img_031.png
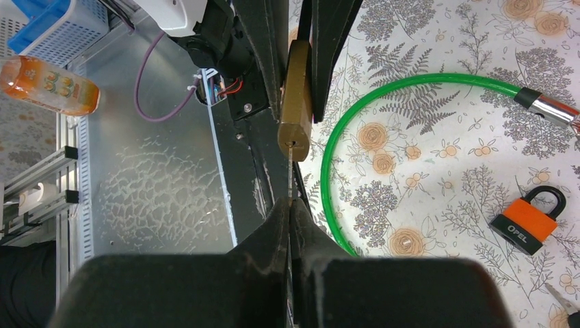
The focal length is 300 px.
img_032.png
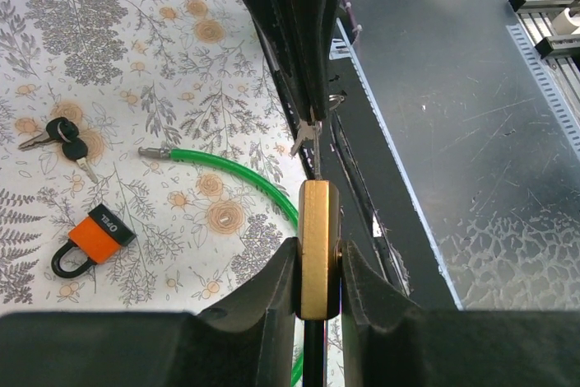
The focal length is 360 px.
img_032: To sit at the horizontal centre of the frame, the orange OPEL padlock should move right.
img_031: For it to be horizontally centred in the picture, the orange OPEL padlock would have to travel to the left.
